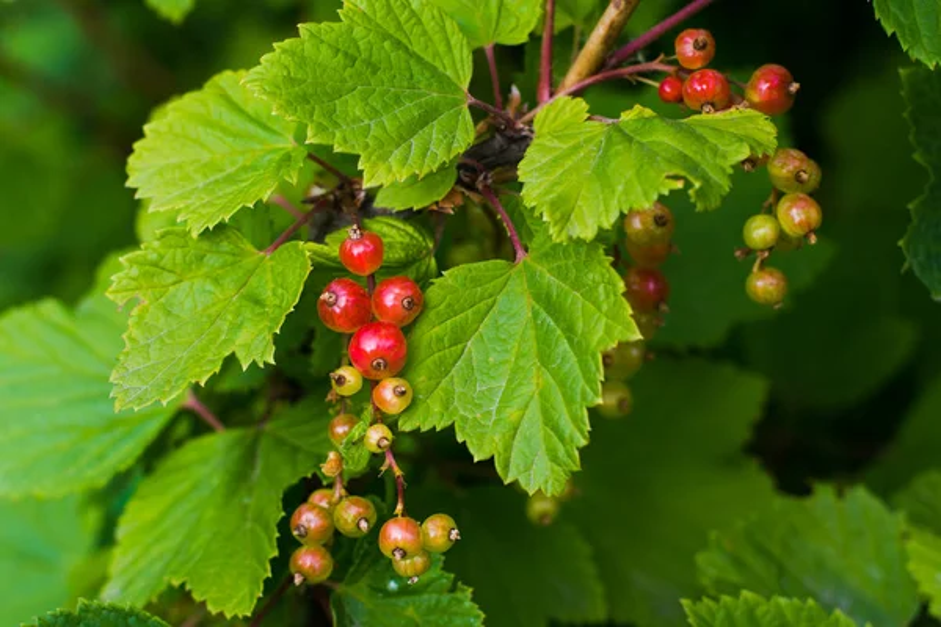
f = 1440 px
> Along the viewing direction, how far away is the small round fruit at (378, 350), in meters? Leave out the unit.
0.232
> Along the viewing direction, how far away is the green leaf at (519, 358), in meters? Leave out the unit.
0.236
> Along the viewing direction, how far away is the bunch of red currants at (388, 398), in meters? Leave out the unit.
0.232
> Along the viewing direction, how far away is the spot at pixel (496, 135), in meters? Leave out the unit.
0.255
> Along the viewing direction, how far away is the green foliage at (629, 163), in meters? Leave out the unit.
0.226
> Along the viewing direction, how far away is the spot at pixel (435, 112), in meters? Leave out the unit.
0.242
